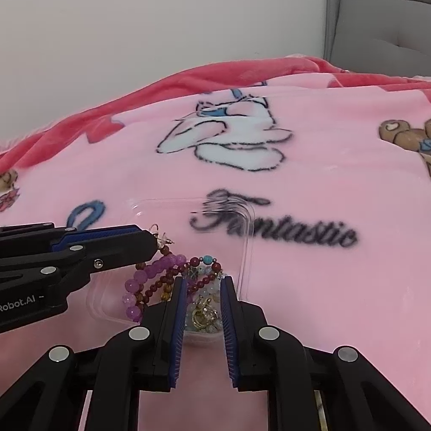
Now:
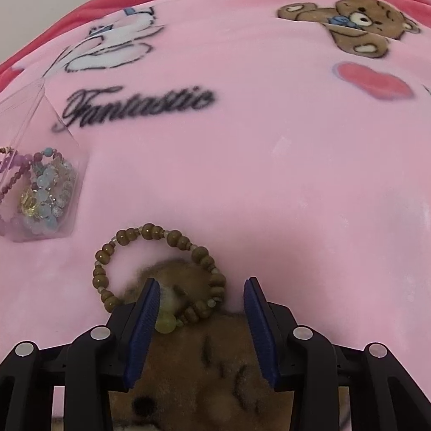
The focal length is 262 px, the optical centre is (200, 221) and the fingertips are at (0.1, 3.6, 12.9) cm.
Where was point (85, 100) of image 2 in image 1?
[230, 204]
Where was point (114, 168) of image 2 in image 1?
[275, 292]
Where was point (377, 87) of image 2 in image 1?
out of view
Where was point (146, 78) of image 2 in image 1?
[292, 198]
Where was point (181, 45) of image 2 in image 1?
[311, 160]
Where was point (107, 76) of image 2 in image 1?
[249, 181]
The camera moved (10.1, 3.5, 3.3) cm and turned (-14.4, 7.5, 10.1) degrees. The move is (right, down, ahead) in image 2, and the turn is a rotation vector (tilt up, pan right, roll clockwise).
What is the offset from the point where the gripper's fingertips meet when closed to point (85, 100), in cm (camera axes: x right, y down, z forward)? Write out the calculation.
Same point in image 1: (230, 204)
Lens distortion: too large to triangulate
Depth ≈ 22.2 cm
Right of the camera ≈ -11.4 cm
Down from the camera ≈ -11.9 cm
From the fingertips = (right, down, depth) - fingertips = (-11.4, -11.9, 22.2) - (0.1, 3.6, 12.9) = (-11.5, -15.5, 9.3) cm
Between the fingers? no
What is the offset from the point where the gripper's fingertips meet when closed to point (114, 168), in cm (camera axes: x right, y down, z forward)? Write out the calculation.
Same point in image 1: (275, 292)
Lens distortion: too large to triangulate
Depth ≈ 18.0 cm
Right of the camera ≈ -6.3 cm
Down from the camera ≈ -3.8 cm
From the fingertips = (right, down, depth) - fingertips = (-6.3, -3.8, 18.0) - (0.1, 3.6, 12.9) = (-6.4, -7.4, 5.1) cm
Between the fingers? no
